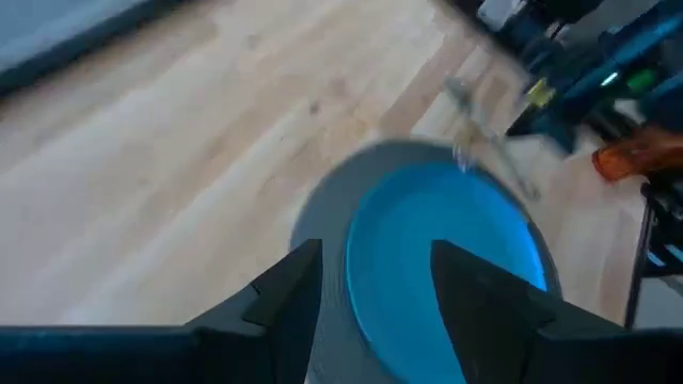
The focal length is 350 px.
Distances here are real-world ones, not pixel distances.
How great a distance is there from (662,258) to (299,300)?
93.9 centimetres

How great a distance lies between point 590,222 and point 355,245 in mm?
418

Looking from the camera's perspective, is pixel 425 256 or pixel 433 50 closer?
pixel 425 256

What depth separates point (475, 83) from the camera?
575mm

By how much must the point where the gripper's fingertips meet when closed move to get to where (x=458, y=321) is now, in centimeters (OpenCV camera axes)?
(1.8, 1.2, -2.5)

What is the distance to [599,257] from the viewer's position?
52.8cm

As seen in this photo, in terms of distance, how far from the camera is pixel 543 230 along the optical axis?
1.666 ft

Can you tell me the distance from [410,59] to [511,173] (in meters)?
0.237

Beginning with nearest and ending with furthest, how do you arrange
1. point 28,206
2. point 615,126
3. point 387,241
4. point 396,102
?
point 28,206 < point 387,241 < point 396,102 < point 615,126

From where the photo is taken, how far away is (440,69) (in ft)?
1.824

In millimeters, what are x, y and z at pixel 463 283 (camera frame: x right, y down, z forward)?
(28, 21, 81)

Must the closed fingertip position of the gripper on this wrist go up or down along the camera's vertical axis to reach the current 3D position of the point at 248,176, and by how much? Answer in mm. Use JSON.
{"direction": "up", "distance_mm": 40}

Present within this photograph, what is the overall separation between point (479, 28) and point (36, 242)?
0.712m

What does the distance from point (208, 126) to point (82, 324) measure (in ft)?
0.729

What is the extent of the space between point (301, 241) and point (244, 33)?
0.928 ft

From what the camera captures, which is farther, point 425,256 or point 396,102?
point 396,102

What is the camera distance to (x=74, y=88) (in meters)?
0.351

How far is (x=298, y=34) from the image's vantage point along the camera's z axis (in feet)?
1.569

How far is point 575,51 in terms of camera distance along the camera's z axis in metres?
0.384

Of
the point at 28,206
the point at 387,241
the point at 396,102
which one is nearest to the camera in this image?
the point at 28,206

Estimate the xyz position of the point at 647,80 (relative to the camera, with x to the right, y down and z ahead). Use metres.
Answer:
(0.275, -0.104, 0.310)

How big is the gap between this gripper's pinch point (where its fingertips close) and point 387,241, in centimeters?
30.5

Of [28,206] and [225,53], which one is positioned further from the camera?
[225,53]

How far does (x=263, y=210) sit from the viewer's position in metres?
0.375

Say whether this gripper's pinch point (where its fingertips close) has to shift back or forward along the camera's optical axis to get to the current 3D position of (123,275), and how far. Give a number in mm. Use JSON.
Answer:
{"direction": "forward", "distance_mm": 200}

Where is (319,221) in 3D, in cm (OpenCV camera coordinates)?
(-2.8, 2.9, 39.4)

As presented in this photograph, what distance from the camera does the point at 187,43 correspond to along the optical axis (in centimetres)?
41.3
